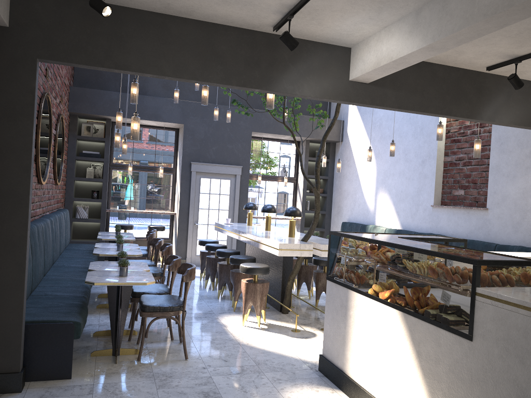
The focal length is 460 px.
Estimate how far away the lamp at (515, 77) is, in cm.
425.3
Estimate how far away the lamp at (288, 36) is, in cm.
353.3
